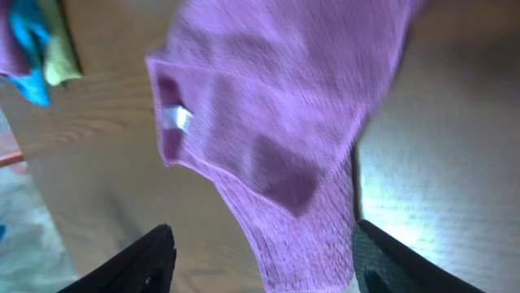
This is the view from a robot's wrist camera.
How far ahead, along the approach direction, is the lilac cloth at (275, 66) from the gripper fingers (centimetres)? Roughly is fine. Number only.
9
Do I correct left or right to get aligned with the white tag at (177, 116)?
left
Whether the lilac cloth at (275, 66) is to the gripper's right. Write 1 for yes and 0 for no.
1
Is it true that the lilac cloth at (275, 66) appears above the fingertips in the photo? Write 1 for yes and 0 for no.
1
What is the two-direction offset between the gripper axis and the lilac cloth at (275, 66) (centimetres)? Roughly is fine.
1 to the right, 5 up
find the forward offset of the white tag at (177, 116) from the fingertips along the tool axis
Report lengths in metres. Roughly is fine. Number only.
0.15
